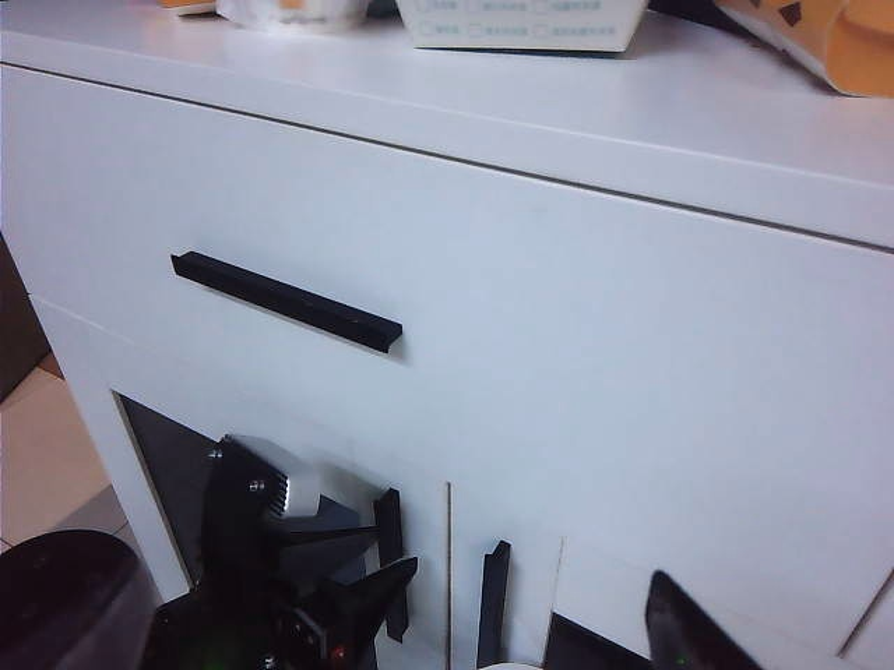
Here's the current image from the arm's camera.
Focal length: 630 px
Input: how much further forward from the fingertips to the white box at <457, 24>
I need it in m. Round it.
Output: Approx. 0.27 m.
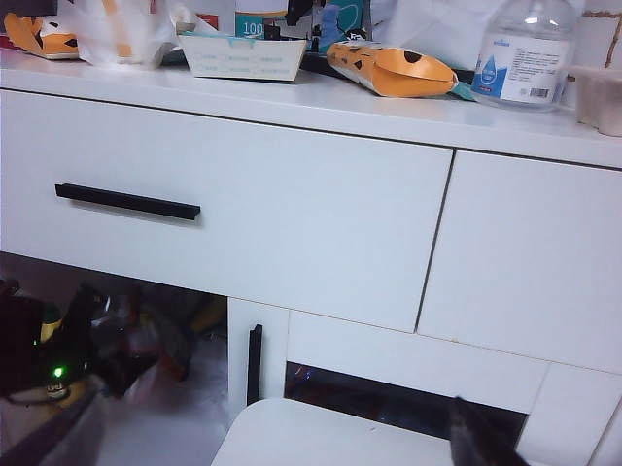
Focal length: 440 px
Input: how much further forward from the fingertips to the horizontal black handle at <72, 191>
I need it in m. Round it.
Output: Approx. 0.33 m.
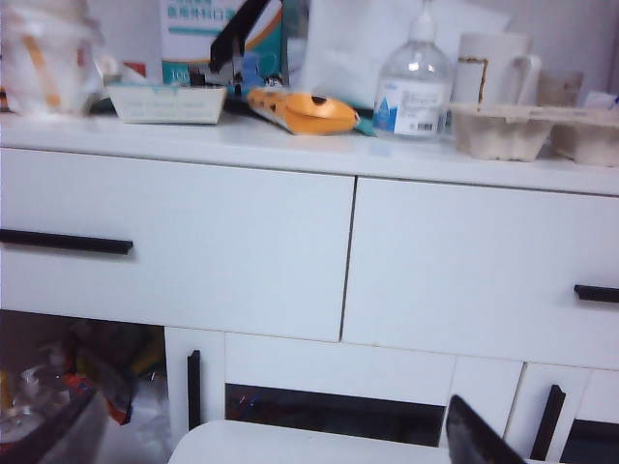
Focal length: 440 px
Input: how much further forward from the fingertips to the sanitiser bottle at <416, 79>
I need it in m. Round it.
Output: Approx. 0.43 m.
